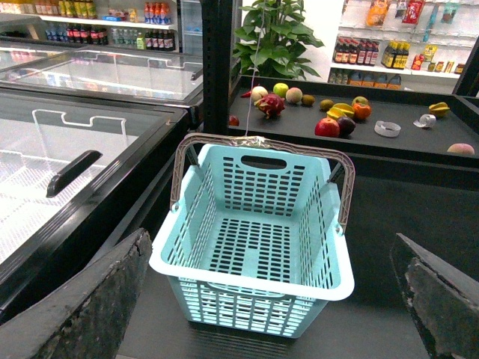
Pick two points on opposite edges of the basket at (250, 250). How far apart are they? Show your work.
True size ≈ 28.6 cm
Edge pixels: (166, 219), (346, 249)
Apparent size = √((346 - 166)² + (249 - 219)²) = 182 px
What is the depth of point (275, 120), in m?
1.376
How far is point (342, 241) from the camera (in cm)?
45.9
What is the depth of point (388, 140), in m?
1.263
